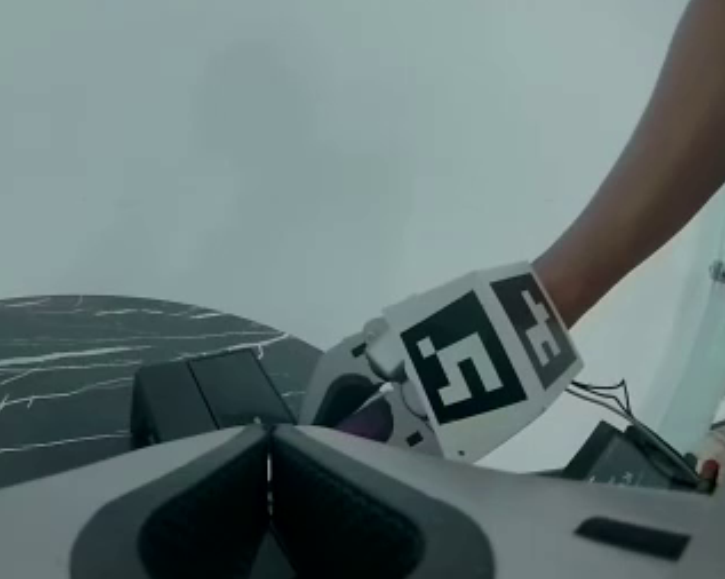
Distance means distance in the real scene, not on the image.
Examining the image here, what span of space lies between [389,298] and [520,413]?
78.1 centimetres

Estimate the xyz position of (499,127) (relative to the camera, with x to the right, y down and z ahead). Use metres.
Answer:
(0.373, -0.411, 0.855)

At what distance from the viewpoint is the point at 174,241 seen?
29.29 inches

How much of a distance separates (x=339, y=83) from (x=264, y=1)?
0.278 m

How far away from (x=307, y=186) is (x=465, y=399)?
0.716m

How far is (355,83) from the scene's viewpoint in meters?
0.747

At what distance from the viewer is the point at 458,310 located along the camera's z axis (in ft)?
0.525

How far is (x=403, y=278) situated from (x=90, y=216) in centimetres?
82.1

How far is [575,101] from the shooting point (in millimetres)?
894

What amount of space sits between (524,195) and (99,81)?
1146 millimetres

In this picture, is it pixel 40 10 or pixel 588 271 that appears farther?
pixel 40 10

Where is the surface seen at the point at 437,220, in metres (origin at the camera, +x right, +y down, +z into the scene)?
(0.196, -0.173, 0.891)

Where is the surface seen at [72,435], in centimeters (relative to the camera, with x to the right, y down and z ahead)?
(-27.1, 15.3, 24.6)

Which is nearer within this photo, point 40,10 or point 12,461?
point 12,461

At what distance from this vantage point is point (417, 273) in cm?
92.0

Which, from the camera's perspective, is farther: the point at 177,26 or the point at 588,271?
the point at 177,26

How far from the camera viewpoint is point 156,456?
0.253 feet

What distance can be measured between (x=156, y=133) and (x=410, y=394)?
2.625 feet

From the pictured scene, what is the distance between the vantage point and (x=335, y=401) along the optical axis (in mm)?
251

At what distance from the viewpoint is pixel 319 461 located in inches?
3.44

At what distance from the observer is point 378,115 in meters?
0.781
